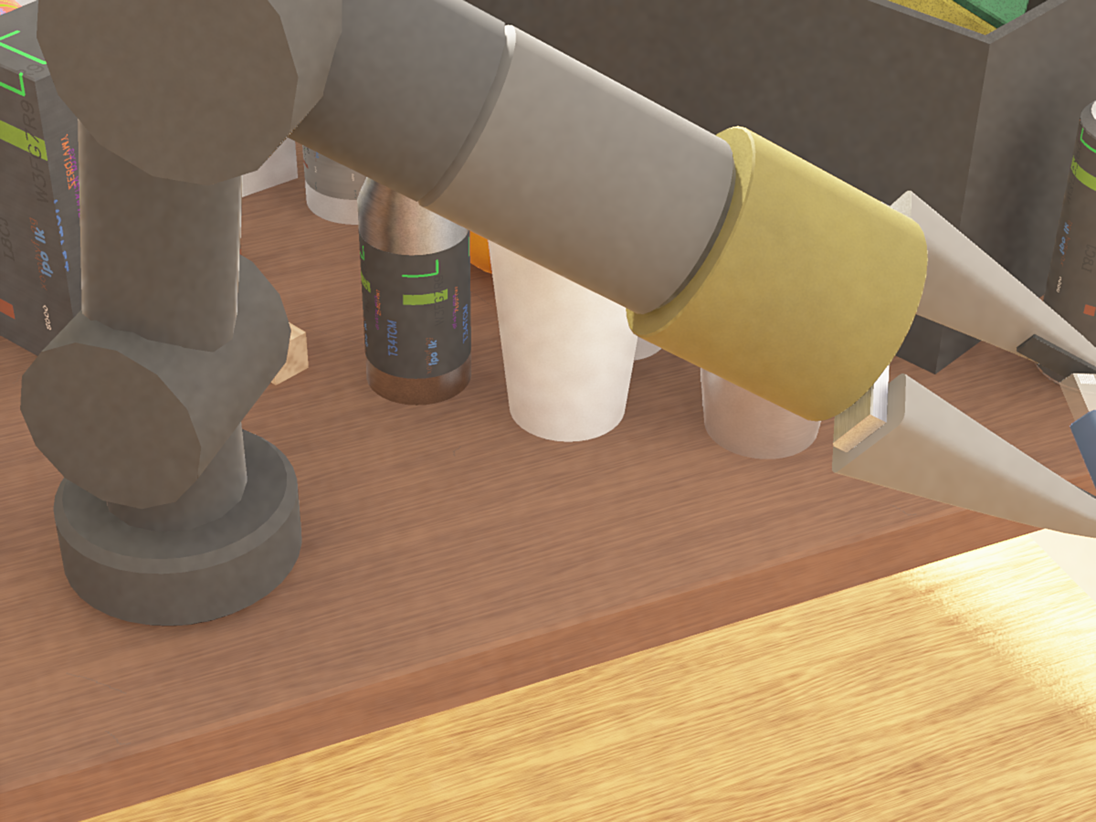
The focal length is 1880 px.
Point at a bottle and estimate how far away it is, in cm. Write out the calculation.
Pixel: (413, 299)
Opposite edges: (362, 292), (470, 287)
Size in pixels = sqrt((470 - 362)^2 + (292 - 287)^2) = 108 px
Actual size: about 4.8 cm
Depth = focal length * actual size / size in pixels = 1880 * 4.8 / 108 = 83.6 cm
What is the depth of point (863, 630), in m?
1.697
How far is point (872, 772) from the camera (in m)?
1.559
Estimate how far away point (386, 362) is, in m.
0.855
